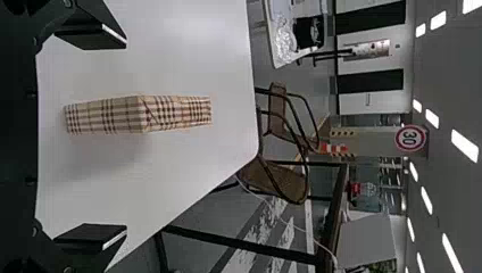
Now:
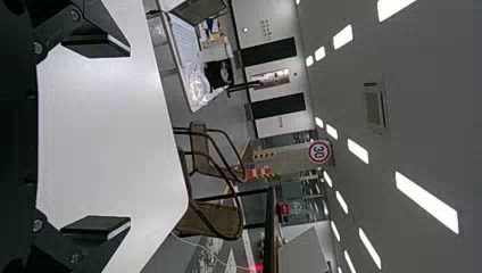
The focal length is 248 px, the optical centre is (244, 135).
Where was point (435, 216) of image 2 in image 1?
out of view
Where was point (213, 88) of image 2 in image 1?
[299, 47]
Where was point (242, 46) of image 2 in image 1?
[339, 10]
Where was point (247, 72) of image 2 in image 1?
[339, 40]
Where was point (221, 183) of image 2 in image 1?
[293, 149]
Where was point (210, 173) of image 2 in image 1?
[284, 137]
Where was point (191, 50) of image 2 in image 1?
[283, 2]
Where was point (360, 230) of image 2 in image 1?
[444, 236]
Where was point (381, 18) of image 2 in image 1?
out of view
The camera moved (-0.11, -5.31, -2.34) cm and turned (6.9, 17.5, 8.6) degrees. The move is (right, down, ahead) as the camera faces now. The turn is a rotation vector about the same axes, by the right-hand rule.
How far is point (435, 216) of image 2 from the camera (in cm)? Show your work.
Same point in image 1: out of view, so can't triangulate
Depth by eye ≈ 286.7 cm
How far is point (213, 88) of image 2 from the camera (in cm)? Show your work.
Same point in image 1: (299, 47)
Lens distortion: small
Corrected for the turn = (299, 47) rotated by (-6.9, -17.5, -8.6) degrees = (211, 79)
Disparity in y = 79 - 88 = -9 px, too small to triangulate
Depth by eye ≈ 163.6 cm
